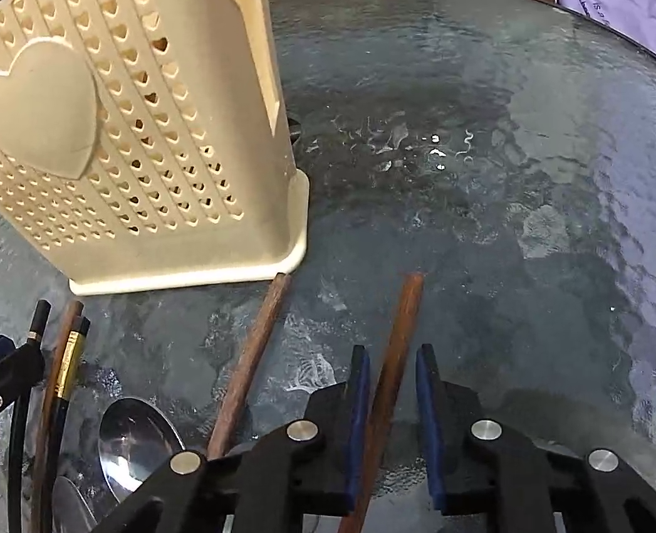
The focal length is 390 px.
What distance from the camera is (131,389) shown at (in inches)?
5.66

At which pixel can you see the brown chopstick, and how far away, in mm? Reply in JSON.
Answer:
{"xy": [385, 404], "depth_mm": 122}

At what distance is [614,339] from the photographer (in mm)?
121

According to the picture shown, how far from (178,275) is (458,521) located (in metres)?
0.147

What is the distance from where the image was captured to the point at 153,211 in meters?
0.129

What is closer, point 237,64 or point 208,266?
point 237,64

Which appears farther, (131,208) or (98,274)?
(98,274)

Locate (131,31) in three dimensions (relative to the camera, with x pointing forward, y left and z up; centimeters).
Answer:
(7.1, 5.0, 5.5)

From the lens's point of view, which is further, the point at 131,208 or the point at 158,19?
the point at 131,208

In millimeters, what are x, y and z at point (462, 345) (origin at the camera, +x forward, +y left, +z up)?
(134, -49, -29)

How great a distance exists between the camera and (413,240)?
16.3 cm

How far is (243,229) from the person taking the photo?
140 millimetres

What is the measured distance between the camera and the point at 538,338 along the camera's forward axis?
0.128 meters

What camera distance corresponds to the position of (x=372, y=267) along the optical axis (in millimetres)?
158

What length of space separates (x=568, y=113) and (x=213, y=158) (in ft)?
0.725

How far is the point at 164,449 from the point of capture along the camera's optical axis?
10.6 cm

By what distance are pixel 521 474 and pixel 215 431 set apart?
102mm

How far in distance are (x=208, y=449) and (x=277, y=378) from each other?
3.8cm
